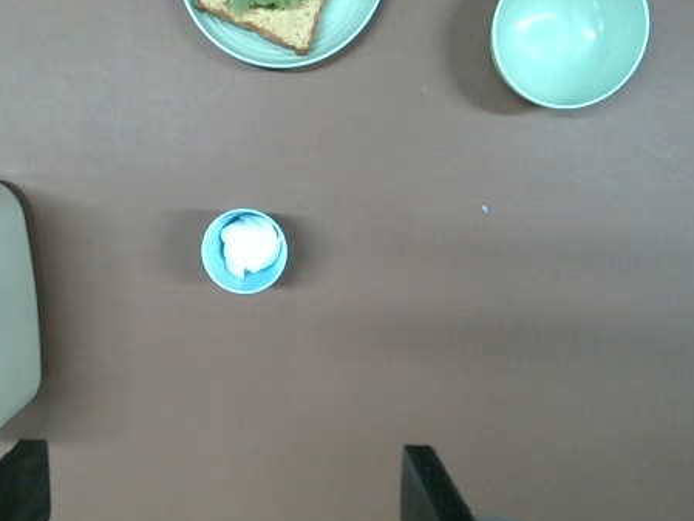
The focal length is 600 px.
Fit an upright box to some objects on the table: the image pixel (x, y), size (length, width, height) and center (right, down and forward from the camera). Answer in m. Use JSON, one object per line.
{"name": "small blue bowl", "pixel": [210, 251], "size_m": [0.079, 0.075, 0.056], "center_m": [-0.099, -0.011, 0.582]}

